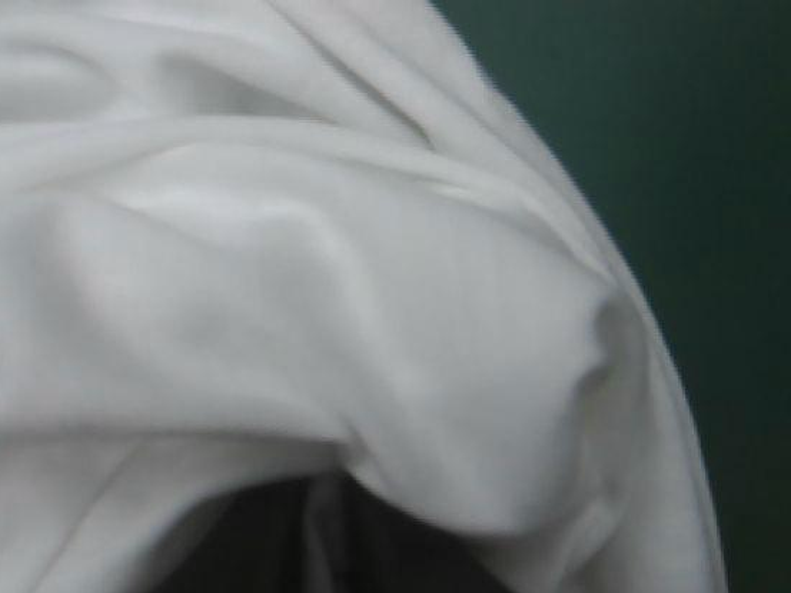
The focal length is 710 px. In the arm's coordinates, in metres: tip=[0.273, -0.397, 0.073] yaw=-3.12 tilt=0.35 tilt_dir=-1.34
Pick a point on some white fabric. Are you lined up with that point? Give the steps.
White fabric: pixel (208, 249)
Spot straight below the gripper: (336, 493)
Offset right in the image ≈ -0.015 m
Offset up in the image ≈ 0.040 m
Image right, in the arm's axes = (cos(yaw), sin(yaw)) = (cos(-3.12), sin(-3.12)) = (-1.000, -0.022)
Image up, in the arm's axes = (-sin(yaw), cos(yaw)) = (0.022, -1.000)
Move = offset right × image right + offset up × image up = -0.015 × (-1.000, -0.022) + 0.040 × (0.022, -1.000) = (0.016, -0.040) m
Goal = tip + move = (0.273, -0.397) + (0.016, -0.040) = (0.289, -0.437) m
Length of the move = √(0.016² + (-0.040)²) = 0.043 m
Lined up (within 0.02 m)? 0.043 ≥ 0.02, so no
